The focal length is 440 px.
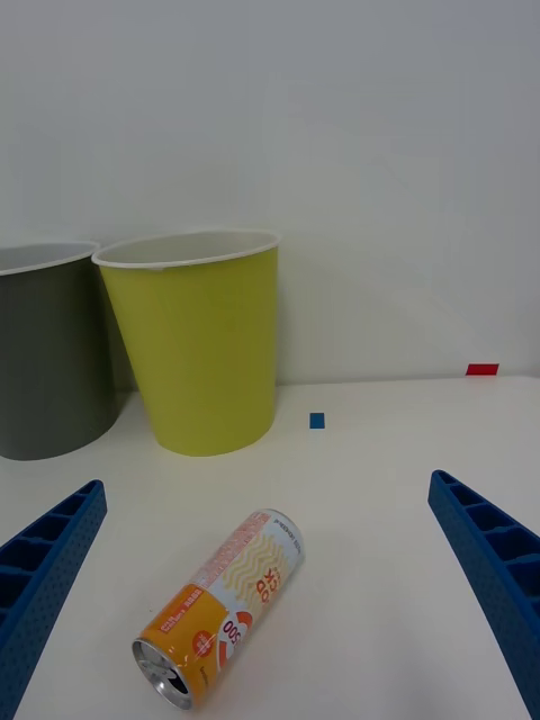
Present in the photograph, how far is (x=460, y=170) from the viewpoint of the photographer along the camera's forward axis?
1.764ft

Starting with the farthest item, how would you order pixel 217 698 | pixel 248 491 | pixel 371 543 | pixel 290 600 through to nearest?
pixel 248 491 > pixel 371 543 > pixel 290 600 > pixel 217 698

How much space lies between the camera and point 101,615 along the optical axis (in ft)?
1.100

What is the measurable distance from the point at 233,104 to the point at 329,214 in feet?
0.565

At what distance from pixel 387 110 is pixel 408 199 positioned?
0.106 meters

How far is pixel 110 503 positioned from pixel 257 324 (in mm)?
238

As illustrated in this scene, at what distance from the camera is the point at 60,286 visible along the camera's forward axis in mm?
463

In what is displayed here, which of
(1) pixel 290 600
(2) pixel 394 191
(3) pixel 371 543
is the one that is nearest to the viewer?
(1) pixel 290 600

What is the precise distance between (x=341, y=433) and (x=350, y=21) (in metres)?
0.463

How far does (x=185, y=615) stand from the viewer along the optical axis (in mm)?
275

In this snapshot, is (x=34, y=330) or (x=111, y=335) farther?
(x=111, y=335)

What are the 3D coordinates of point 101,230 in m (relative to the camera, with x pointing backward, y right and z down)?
(-0.587, -0.218, -0.178)

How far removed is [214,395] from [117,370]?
0.247 m

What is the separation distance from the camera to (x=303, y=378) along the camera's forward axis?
67.0 centimetres

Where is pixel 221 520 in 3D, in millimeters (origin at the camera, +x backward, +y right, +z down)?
(-420, -42, 150)

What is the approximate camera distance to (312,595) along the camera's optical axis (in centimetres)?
34.0

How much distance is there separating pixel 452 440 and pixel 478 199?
0.303 meters

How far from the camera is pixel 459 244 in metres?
0.578

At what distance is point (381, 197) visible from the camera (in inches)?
21.84

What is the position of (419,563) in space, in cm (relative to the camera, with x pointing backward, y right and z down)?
(-36.1, 12.6, 16.4)

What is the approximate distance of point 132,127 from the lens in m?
0.529

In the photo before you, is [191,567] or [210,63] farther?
[210,63]

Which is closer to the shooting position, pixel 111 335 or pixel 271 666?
pixel 271 666
